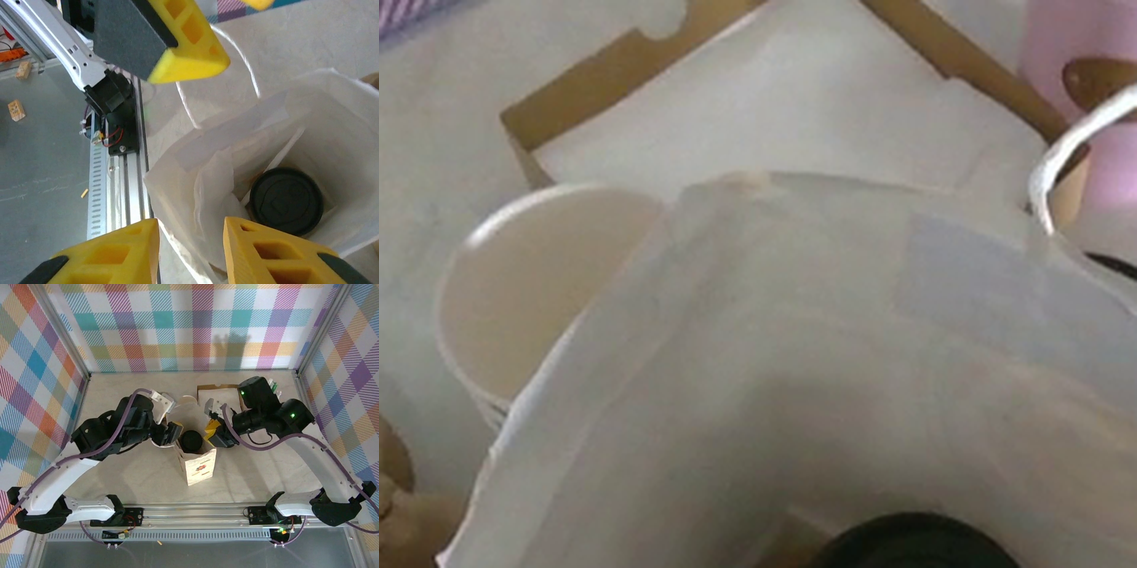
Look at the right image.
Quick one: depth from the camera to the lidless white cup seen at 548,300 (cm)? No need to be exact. approx. 37 centimetres
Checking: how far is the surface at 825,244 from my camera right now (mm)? approx. 263 millimetres
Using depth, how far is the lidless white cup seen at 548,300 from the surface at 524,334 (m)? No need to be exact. approx. 0.02 metres
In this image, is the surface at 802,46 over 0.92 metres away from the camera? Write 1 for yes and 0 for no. 0
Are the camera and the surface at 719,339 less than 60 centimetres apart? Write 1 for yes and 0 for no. 1
